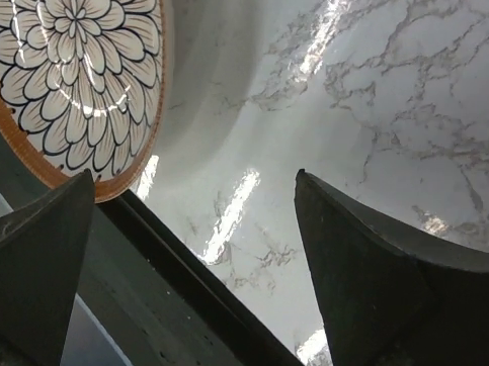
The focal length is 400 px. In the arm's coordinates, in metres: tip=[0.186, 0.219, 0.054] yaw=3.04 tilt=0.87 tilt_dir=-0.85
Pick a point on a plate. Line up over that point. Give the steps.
Plate: at (61, 26)
Going straight down, the gripper lands at: (259, 149)
Error right in the picture ≈ -0.139 m
Error up in the picture ≈ 0.050 m
Picture right, in the arm's axes = (cos(yaw), sin(yaw)) = (cos(3.04), sin(3.04)) = (-0.995, 0.101)
Picture up, in the arm's axes = (-sin(yaw), cos(yaw)) = (-0.101, -0.995)
Move = error right × picture right + error up × picture up = -0.139 × (-0.995, 0.101) + 0.050 × (-0.101, -0.995) = (0.133, -0.064) m
Goal = tip + move = (0.186, 0.219) + (0.133, -0.064) = (0.319, 0.155) m
Length of the move = √(0.133² + (-0.064)²) = 0.148 m
Lined up before the move (within 0.02 m)? 0.148 ≥ 0.02, so no
